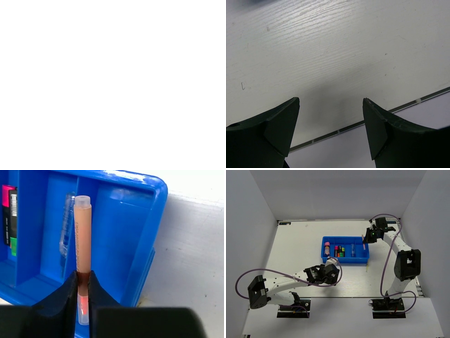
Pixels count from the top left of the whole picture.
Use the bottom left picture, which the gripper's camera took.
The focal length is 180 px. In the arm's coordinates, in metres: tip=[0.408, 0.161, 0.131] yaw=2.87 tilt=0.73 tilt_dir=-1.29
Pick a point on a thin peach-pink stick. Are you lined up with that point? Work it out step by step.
Thin peach-pink stick: pixel (82, 229)
Spot straight below the gripper: (84, 274)
Gap right in the picture ≈ 0.009 m
Gap up in the picture ≈ 0.042 m
Picture right, in the arm's axes = (cos(yaw), sin(yaw)) = (cos(2.87), sin(2.87)) = (-0.963, 0.268)
Picture up, in the arm's axes = (-sin(yaw), cos(yaw)) = (-0.268, -0.963)
Move = gap right · picture right + gap up · picture up = 0.009 · (-0.963, 0.268) + 0.042 · (-0.268, -0.963) = (-0.020, -0.038) m
Goal = tip + move = (0.408, 0.161) + (-0.020, -0.038) = (0.388, 0.123) m
Length of the move = √((-0.020)² + (-0.038)²) = 0.043 m
Lined up (within 0.02 m)? 0.043 ≥ 0.02, so no
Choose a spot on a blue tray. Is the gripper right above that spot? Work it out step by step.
Blue tray: pixel (148, 224)
Spot straight below the gripper: (84, 274)
Gap right in the picture ≈ 0.044 m
Gap up in the picture ≈ 0.041 m
Picture right, in the arm's axes = (cos(yaw), sin(yaw)) = (cos(2.87), sin(2.87)) = (-0.963, 0.268)
Picture up, in the arm's axes = (-sin(yaw), cos(yaw)) = (-0.268, -0.963)
Move = gap right · picture right + gap up · picture up = 0.044 · (-0.963, 0.268) + 0.041 · (-0.268, -0.963) = (-0.053, -0.028) m
Goal = tip + move = (0.408, 0.161) + (-0.053, -0.028) = (0.355, 0.133) m
Length of the move = √((-0.053)² + (-0.028)²) = 0.060 m
Lined up (within 0.02 m)? 0.060 ≥ 0.02, so no
